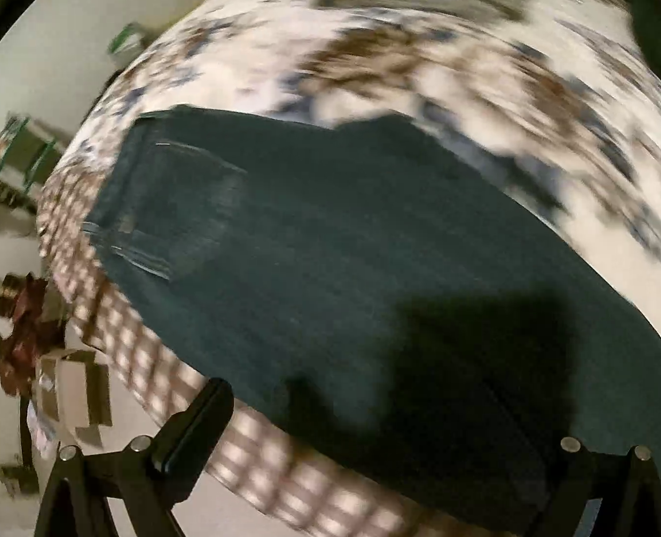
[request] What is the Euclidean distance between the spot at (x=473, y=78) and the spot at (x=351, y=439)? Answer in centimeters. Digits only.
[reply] 28.9
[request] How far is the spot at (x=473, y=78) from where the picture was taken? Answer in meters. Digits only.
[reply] 0.200
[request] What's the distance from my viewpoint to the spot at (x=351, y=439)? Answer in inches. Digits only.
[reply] 5.4
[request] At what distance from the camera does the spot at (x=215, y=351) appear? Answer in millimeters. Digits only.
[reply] 167
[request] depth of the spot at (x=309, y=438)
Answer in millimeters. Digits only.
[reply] 144
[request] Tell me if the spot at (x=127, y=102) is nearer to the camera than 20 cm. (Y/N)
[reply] N
